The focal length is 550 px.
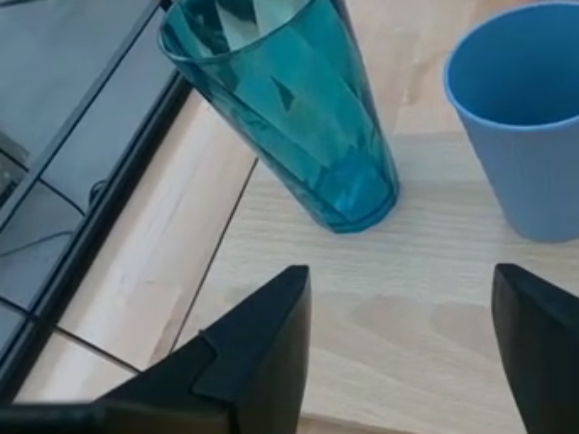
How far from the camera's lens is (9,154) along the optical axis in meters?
2.33

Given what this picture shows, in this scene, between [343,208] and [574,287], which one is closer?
[574,287]

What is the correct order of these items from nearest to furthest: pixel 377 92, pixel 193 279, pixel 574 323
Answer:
pixel 574 323
pixel 193 279
pixel 377 92

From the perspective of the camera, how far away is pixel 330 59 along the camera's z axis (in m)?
0.25

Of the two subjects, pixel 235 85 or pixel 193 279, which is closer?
pixel 235 85

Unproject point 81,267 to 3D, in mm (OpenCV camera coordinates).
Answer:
(-179, 44, 502)

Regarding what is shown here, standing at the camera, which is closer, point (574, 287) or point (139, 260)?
point (574, 287)

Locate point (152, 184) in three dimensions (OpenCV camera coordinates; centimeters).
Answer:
(-12.9, -3.1, 54.1)

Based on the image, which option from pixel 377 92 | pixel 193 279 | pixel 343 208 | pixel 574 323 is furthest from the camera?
pixel 377 92

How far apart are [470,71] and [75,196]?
6.571ft

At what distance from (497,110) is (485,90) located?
0.02 metres

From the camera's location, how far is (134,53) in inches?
100.38

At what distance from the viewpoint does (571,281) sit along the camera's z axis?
0.877 feet

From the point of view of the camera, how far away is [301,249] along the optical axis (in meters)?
0.36

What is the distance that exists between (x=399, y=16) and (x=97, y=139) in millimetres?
1913

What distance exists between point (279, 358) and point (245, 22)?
0.25m

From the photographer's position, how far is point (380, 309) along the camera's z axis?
0.31 metres

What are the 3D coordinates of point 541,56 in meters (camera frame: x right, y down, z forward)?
(0.125, -0.080, 0.257)

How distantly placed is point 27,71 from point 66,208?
51.22 inches

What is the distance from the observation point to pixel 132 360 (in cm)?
42.5

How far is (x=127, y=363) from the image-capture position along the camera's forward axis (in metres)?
0.42

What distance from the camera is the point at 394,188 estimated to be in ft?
1.12

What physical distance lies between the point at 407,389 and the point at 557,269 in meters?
0.10
